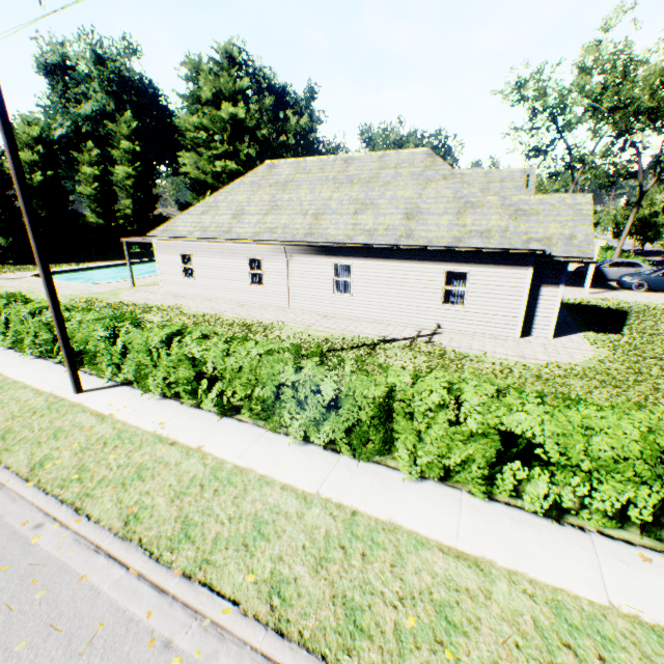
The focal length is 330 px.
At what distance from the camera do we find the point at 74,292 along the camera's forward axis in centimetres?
2116

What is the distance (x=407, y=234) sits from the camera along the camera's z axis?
549 inches

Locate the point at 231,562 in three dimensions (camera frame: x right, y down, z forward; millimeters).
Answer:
(-1350, 3113, 4477)

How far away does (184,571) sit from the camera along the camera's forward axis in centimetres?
437

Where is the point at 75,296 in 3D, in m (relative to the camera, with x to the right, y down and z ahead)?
(-15.52, -2.16, 20.06)

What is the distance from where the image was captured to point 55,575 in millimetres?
4434

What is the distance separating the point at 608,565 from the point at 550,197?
13356 millimetres

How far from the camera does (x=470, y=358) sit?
444 inches

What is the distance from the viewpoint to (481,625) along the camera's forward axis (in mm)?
3799

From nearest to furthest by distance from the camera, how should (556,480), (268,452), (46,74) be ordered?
(556,480) → (268,452) → (46,74)

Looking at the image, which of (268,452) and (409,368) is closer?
(268,452)

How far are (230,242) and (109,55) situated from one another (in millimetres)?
43182

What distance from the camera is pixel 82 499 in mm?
5477

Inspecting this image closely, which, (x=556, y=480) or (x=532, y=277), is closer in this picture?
(x=556, y=480)

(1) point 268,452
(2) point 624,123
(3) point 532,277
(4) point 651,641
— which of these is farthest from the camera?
(2) point 624,123

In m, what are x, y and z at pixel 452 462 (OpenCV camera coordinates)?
(1.96, 2.11, 5.38)

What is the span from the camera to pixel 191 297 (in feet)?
65.1

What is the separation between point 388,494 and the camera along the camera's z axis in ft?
18.4

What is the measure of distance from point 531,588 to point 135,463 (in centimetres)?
663

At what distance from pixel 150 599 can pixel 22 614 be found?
1464 mm

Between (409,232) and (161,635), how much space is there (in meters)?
13.8

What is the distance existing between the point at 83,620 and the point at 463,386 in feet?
20.2

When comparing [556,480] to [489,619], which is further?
[556,480]
